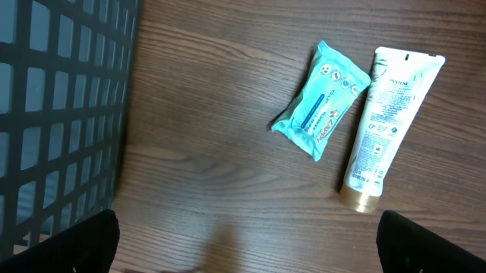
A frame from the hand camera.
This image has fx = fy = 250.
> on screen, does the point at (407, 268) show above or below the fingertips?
below
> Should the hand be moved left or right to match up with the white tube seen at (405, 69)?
right
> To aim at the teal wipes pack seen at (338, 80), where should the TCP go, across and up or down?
11.6cm right and 0.1cm up
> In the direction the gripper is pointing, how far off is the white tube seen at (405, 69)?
approximately 25.3cm
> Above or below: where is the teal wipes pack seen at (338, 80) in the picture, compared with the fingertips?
above
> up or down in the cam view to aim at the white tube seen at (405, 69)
up
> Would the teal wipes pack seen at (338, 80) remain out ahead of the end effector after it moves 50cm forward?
no
